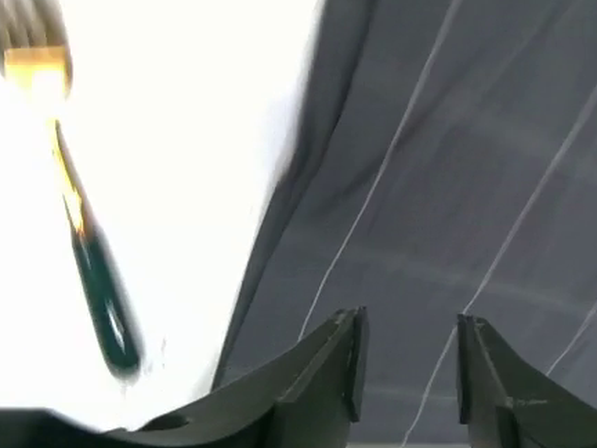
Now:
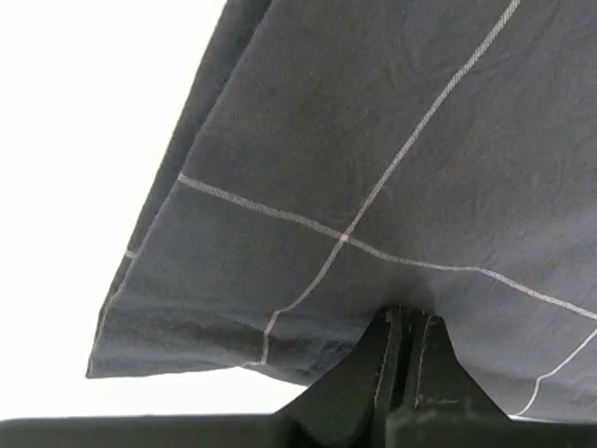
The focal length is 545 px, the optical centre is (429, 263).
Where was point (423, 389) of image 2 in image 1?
on the gripper
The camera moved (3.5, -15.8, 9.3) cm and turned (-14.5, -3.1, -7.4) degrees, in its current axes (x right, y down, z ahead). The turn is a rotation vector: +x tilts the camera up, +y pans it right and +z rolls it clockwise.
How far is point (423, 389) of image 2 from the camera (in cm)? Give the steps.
Match in image 1: it moves with the camera, so can't triangulate
Depth ≈ 9.1 cm
